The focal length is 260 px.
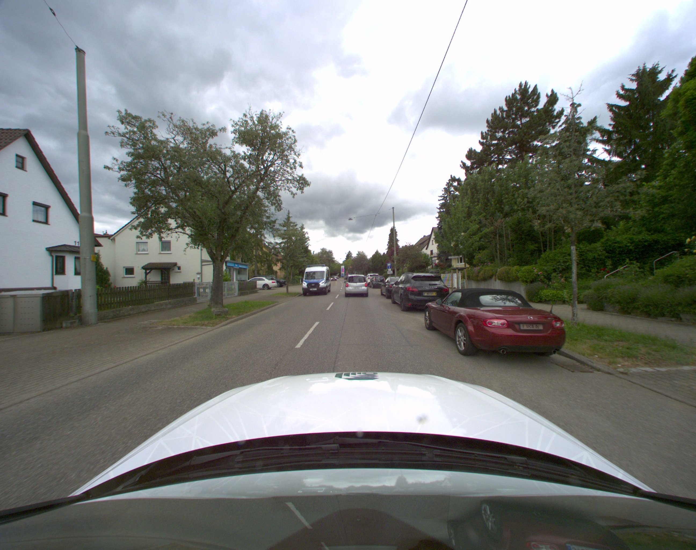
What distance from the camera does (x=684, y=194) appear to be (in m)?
9.62

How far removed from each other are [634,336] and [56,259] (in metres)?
26.5

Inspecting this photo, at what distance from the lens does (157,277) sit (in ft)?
90.8

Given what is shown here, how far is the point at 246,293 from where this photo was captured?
2181cm

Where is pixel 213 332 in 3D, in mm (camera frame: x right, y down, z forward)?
(-4239, 1755, 7901)

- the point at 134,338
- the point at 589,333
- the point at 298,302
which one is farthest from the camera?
the point at 298,302

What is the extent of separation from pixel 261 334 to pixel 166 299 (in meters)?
8.54

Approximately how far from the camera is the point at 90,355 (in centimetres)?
543

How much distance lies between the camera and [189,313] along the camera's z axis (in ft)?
37.0

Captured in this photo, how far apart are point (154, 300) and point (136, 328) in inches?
179

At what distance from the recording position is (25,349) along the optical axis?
5813 millimetres

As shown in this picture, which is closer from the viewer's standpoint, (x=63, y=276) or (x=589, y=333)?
(x=589, y=333)

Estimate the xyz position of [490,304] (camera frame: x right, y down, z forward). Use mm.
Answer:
(2671, 600, 5046)

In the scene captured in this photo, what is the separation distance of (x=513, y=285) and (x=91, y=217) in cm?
1816

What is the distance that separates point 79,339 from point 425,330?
9063mm

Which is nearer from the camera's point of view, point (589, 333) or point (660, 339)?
point (660, 339)

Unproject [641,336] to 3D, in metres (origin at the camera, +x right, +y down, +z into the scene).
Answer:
(5.95, 1.27, 5.37)

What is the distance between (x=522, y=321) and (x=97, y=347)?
353 inches

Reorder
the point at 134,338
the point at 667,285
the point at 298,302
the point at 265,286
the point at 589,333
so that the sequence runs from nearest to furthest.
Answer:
the point at 589,333 → the point at 134,338 → the point at 667,285 → the point at 298,302 → the point at 265,286

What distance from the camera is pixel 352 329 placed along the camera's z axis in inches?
285

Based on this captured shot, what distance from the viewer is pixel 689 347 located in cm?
484

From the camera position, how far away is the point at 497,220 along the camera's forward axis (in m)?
16.7

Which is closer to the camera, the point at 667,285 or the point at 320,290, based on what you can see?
the point at 667,285
